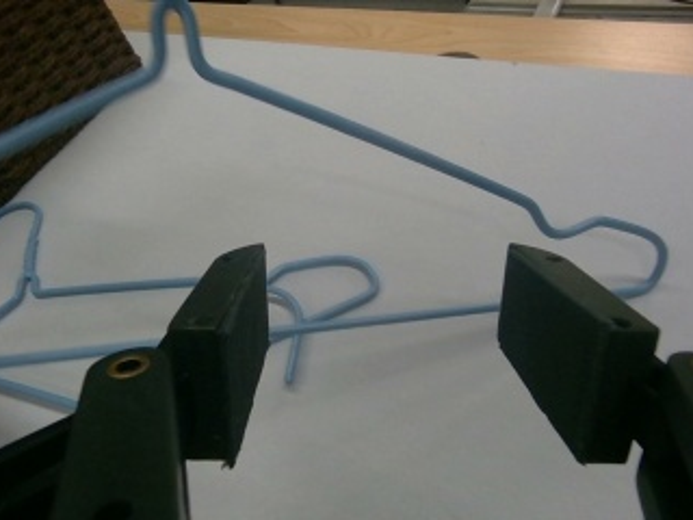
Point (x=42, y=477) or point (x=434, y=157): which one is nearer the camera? Going with point (x=42, y=477).
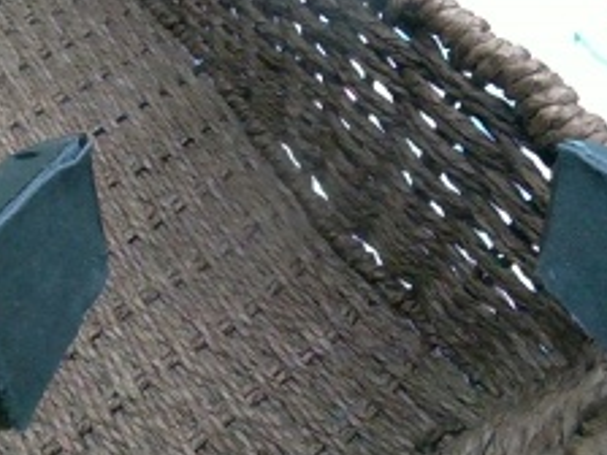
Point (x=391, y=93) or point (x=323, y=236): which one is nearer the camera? Going with point (x=391, y=93).
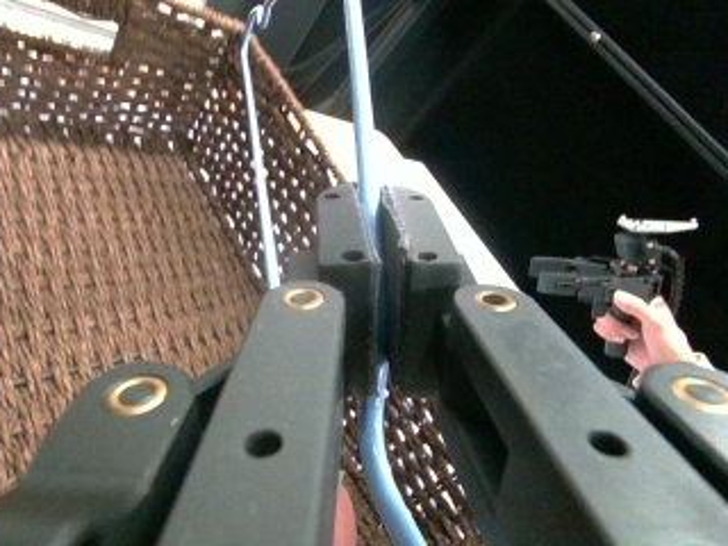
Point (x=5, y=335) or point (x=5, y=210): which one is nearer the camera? Going with point (x=5, y=335).
